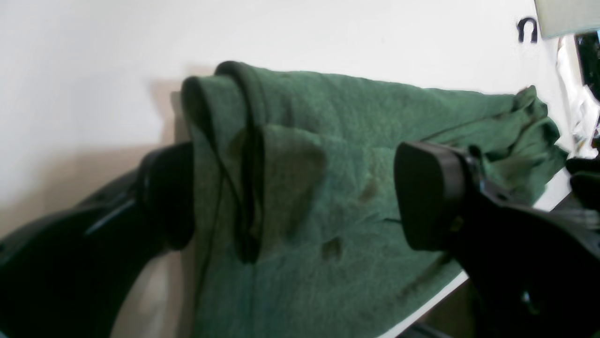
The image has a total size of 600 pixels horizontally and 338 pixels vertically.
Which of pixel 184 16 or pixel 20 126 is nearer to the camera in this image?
pixel 20 126

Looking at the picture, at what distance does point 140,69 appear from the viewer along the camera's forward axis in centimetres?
9.1

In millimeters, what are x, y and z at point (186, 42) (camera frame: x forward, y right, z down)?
(101, -47, -51)

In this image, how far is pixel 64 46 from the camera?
0.08 m

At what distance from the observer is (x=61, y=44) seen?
0.08 meters

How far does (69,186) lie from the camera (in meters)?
0.08

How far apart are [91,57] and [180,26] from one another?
0.109 feet

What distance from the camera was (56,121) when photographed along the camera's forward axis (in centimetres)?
7.8

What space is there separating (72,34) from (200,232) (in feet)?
0.25

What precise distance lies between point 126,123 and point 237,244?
0.191ft

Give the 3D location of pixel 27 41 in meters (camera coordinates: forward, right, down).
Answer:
(0.073, -0.082, -0.039)

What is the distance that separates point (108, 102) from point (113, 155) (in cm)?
1.8

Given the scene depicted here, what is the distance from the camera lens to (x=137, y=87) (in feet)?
0.30

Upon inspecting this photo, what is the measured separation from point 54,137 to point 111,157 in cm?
1.6

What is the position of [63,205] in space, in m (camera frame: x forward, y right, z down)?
(0.080, -0.077, 0.011)

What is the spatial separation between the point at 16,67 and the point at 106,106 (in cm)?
2.3

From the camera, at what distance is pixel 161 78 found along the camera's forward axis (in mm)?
95

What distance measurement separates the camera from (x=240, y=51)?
112mm

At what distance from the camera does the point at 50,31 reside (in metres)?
0.08
